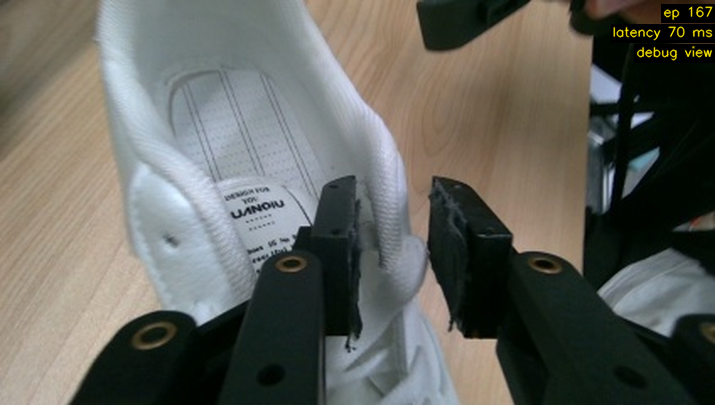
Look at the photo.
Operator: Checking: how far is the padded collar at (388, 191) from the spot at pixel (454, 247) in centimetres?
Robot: distance from the padded collar at (388, 191) to the spot at pixel (454, 247) is roughly 2.8cm
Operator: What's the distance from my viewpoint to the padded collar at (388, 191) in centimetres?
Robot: From where the picture was taken, the padded collar at (388, 191) is about 10.8cm away.
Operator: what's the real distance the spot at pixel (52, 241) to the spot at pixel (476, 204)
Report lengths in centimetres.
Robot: Straight-line distance, the spot at pixel (52, 241) to the spot at pixel (476, 204): 16.7cm.
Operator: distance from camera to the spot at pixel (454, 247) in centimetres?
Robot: The distance from the camera to the spot at pixel (454, 247) comes out to 8.7cm.
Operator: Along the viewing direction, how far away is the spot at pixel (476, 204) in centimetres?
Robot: From the lens, the spot at pixel (476, 204) is about 9.0cm away.
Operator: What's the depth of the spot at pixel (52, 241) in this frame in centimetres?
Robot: The z-distance from the camera to the spot at pixel (52, 241) is 15.0cm.
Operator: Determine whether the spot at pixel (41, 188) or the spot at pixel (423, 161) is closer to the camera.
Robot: Looking at the spot at pixel (41, 188) and the spot at pixel (423, 161), what sits nearer the lens is the spot at pixel (41, 188).
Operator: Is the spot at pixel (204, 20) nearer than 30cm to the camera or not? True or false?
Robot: True.
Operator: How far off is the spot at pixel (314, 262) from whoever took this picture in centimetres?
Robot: From the lens, the spot at pixel (314, 262) is about 7.4cm away.
